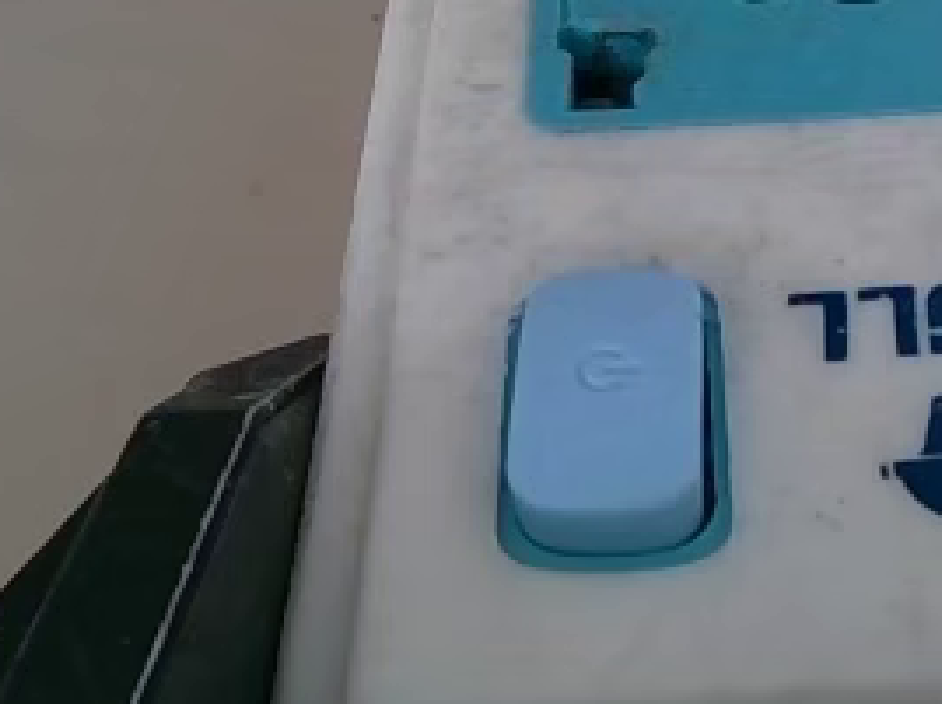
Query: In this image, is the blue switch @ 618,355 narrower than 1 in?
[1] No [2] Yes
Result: 2
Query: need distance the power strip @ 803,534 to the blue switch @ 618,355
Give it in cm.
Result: 1.4 cm
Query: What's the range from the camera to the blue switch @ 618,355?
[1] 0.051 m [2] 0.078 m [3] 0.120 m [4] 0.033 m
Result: 2
